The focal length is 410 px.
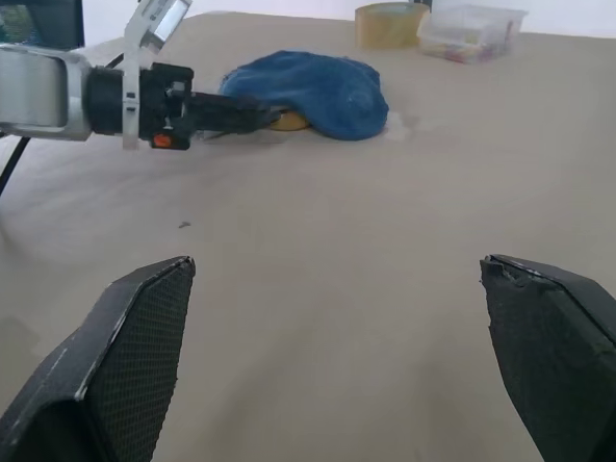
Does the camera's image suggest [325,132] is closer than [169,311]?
No

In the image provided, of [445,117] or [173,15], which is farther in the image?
[445,117]

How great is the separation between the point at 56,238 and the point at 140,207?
0.060 meters

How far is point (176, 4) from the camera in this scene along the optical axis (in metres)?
0.300

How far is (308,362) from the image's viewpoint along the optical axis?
181 millimetres

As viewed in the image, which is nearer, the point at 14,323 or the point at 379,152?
the point at 14,323

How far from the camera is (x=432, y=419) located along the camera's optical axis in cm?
13.5

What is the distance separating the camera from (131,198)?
12.46 inches

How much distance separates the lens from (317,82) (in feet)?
1.323

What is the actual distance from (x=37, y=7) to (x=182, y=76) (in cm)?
93.6

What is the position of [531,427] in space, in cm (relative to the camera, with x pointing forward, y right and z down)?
(7.8, 4.2, 3.7)

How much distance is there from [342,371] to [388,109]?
0.289 metres

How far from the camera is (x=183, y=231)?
27.6cm

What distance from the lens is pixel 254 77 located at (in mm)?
421

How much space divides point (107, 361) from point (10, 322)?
212mm

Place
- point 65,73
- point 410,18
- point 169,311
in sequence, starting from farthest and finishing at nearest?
point 410,18, point 65,73, point 169,311

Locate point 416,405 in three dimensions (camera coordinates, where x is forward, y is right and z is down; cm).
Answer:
(14.4, 3.8, 6.1)

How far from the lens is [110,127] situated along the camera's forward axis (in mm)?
303

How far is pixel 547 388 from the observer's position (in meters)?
0.073

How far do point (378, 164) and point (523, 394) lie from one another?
0.882 ft

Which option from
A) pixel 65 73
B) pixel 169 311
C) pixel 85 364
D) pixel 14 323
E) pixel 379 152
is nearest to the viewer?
pixel 85 364

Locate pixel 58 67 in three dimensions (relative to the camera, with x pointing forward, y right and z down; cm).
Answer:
(27.6, -17.3, -11.4)

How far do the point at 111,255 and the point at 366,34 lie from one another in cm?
52.0
